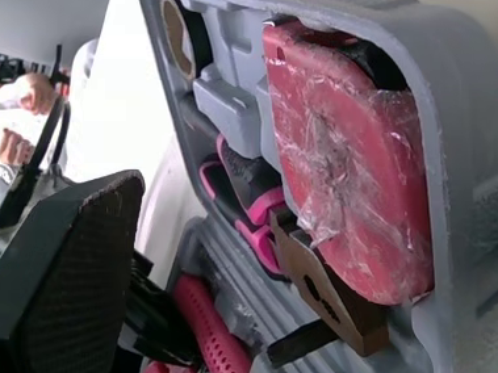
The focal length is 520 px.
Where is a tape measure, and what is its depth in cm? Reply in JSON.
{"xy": [352, 170], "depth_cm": 9.8}
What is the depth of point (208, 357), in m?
0.245
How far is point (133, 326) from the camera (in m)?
0.264
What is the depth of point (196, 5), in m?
0.187
